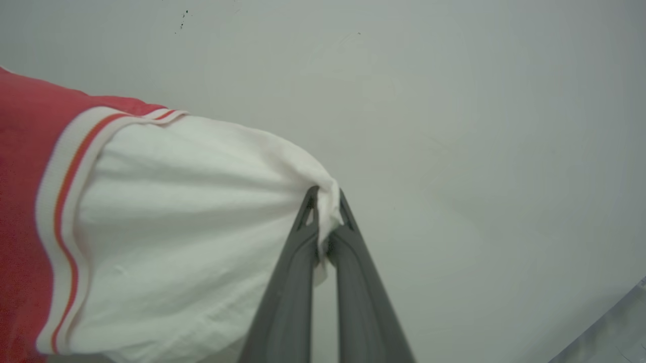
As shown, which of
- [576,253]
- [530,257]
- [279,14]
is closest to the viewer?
[279,14]

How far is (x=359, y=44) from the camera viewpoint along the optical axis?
452 mm

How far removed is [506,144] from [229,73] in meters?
0.56

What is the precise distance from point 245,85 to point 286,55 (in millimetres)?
97

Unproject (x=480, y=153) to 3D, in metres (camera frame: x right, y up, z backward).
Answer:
(0.330, 0.057, -0.509)

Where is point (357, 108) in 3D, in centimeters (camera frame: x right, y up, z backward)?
(6.9, 14.1, -48.1)

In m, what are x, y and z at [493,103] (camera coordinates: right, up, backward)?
(0.338, 0.151, -0.478)

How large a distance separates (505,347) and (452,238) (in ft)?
0.96

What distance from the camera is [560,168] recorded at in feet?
1.46

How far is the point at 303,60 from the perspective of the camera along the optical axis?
0.46m

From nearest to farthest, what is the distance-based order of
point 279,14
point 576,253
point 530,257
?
point 279,14 < point 576,253 < point 530,257

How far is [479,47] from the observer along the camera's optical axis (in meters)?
0.43

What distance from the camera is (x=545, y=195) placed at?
492 mm

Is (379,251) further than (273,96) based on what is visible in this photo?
Yes

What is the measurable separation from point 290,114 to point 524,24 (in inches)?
16.81

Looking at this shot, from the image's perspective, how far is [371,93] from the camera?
18.69 inches

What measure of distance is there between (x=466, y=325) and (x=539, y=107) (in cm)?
47.8

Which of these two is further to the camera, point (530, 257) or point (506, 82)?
point (530, 257)

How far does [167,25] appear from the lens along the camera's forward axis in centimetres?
43.5

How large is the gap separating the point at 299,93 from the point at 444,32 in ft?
0.94

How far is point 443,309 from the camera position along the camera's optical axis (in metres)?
0.56

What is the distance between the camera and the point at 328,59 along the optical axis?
1.502 feet

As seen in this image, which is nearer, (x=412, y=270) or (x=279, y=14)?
(x=279, y=14)
